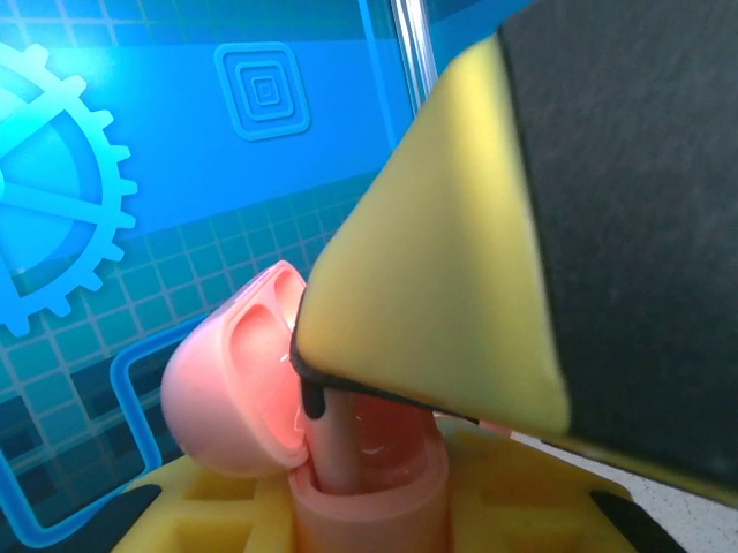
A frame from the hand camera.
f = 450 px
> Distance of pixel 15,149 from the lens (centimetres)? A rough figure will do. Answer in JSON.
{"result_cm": 41}
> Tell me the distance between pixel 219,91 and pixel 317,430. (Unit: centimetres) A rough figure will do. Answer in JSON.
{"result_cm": 56}
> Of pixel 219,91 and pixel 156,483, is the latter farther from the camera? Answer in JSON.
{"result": false}
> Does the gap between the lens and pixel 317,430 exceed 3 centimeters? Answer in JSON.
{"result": true}
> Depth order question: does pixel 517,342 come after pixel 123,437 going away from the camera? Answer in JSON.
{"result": false}
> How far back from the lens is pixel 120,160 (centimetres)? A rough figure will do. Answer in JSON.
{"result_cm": 46}
